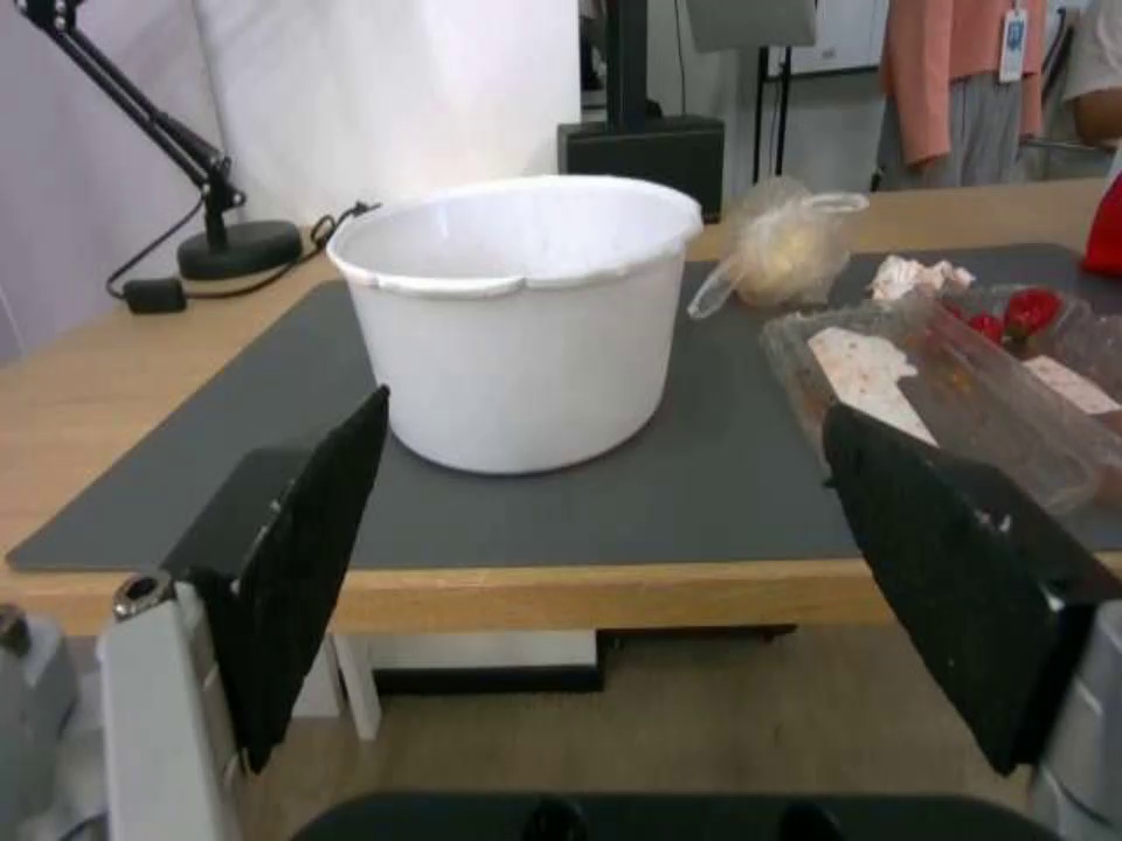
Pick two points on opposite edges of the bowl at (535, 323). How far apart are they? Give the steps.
True size ≈ 18.2 cm
Opposite edges: (367, 350), (678, 301)
Apparent size = √((678 − 367)² + (350 − 301)²) = 315 px
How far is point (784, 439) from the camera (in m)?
0.349
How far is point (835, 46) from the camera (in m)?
2.670
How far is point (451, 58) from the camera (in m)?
0.811
